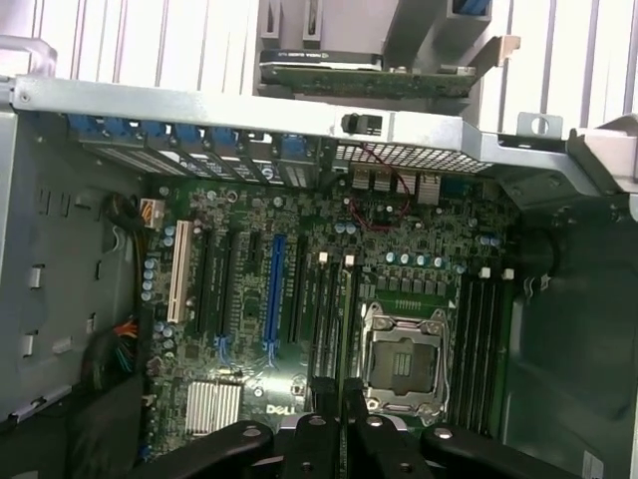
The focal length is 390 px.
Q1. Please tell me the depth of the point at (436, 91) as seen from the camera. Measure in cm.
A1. 30.8 centimetres

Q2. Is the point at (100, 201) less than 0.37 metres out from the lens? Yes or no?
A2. Yes

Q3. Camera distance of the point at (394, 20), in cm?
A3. 30.8 centimetres

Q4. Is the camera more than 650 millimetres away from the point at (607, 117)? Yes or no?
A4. No

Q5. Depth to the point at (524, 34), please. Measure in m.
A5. 0.365 metres

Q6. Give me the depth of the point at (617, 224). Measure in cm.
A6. 22.2 centimetres

